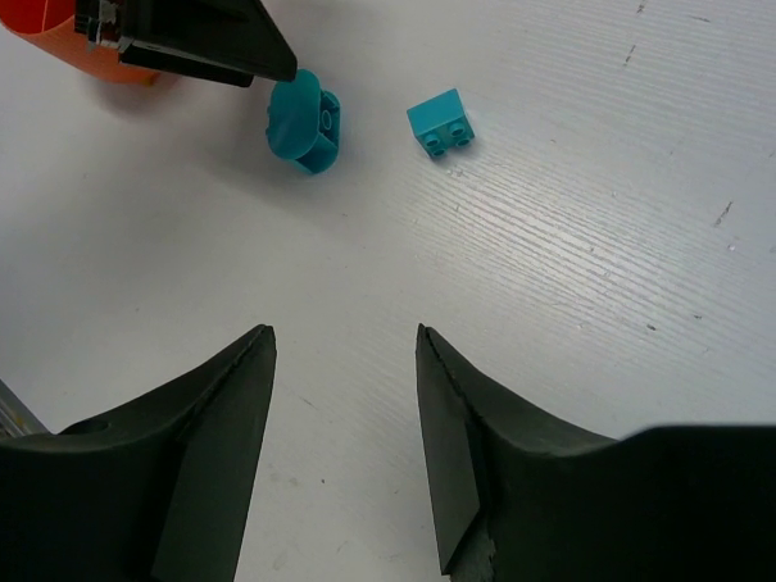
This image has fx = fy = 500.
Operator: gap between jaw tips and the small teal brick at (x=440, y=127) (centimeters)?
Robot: 18.6
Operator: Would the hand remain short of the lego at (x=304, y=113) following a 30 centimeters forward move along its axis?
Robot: No.
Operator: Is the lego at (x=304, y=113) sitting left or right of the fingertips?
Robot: left
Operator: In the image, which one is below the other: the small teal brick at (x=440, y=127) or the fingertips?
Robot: The fingertips.
